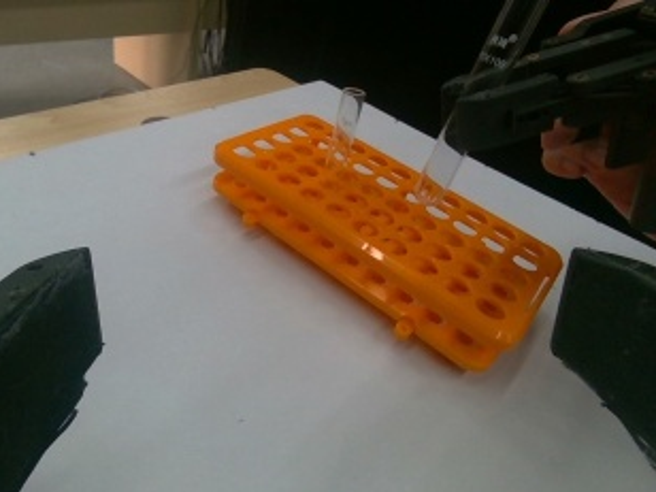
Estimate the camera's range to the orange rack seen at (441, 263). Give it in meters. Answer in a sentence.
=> Relative to the camera, the orange rack seen at (441, 263) sits at a depth of 0.292 m.
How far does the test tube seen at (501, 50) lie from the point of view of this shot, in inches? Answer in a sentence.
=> The depth of the test tube seen at (501, 50) is 7.4 in.
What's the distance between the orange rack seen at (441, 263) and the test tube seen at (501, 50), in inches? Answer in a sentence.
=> The distance from the orange rack seen at (441, 263) to the test tube seen at (501, 50) is 5.4 in.
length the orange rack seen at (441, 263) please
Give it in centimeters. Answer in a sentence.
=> From one end to the other, the orange rack seen at (441, 263) is roughly 24.2 cm.
